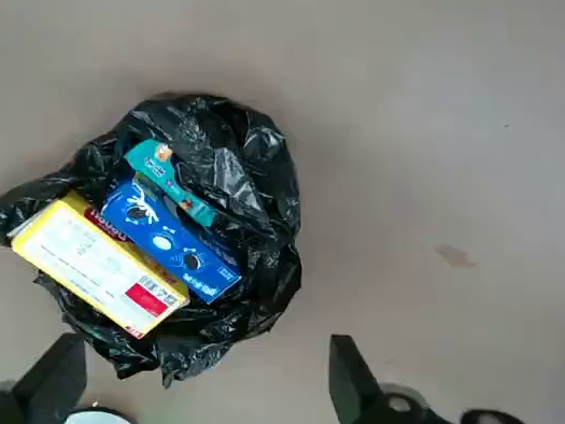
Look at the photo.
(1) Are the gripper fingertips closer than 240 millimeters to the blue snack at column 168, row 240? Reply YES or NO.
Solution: NO.
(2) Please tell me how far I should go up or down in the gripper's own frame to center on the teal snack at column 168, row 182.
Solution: 38 millimeters up.
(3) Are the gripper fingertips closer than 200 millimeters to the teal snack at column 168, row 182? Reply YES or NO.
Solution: NO.
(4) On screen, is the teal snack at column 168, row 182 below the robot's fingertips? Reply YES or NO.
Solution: NO.
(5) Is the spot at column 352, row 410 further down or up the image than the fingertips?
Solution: Down.
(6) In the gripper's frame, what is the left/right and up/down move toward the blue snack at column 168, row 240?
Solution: 69 millimeters left; 28 millimeters down.
